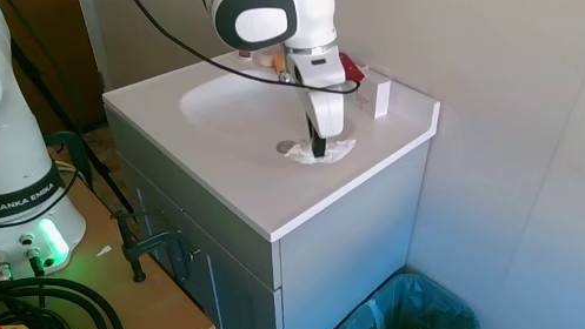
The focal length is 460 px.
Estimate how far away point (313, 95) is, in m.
0.662
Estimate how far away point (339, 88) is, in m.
0.671
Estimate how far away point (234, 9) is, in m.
0.598
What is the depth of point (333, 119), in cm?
68.0
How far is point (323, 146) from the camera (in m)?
0.801
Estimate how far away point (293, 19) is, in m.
0.630
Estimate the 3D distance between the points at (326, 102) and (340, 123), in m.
0.042
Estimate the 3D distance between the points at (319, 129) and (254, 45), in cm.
15.2
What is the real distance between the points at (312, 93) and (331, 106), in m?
0.033
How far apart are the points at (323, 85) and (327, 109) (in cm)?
3.7
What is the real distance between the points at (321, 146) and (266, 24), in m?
0.254
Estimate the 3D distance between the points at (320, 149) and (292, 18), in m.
0.254
